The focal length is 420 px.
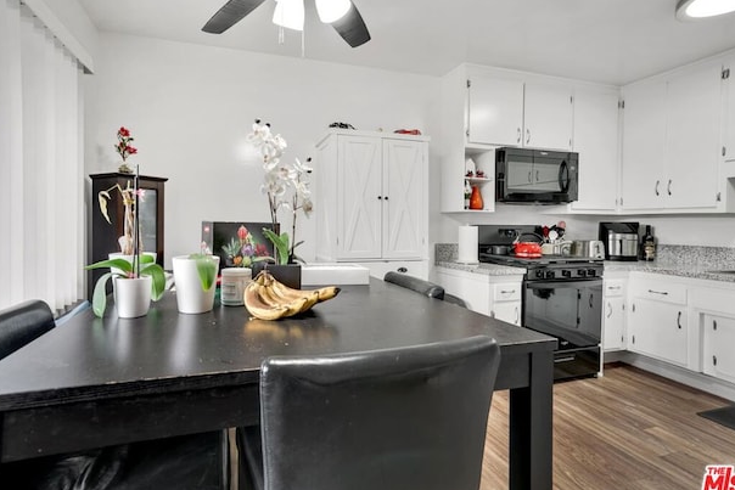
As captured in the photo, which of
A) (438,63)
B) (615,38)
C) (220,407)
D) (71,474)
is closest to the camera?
(220,407)

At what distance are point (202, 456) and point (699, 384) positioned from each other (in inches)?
143

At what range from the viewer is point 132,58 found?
3.09 metres

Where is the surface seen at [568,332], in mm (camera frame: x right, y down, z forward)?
(1585, 690, 3322)

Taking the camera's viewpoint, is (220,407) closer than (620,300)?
Yes

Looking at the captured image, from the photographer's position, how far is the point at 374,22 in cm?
282

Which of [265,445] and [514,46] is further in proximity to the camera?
[514,46]

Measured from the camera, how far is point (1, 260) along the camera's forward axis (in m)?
1.87

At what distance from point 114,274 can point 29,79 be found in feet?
5.06

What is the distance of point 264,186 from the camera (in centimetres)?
136

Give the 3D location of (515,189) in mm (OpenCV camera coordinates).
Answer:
(1258, -476, 3601)

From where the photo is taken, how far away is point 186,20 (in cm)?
284

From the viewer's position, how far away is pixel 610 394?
3050mm

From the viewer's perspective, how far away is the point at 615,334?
3.54 meters

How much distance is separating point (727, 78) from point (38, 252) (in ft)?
15.4

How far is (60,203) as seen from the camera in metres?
2.44

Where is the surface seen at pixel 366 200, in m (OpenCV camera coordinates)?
(0.00, -0.35, 3.27)

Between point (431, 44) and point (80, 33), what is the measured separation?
2328mm

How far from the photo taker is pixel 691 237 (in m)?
3.69

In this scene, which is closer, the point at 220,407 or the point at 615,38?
the point at 220,407

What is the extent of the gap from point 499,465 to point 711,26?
3122mm

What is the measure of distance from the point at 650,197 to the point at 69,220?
4.44 meters

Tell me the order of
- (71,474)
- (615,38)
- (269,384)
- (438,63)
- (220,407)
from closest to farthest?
(269,384) < (220,407) < (71,474) < (615,38) < (438,63)
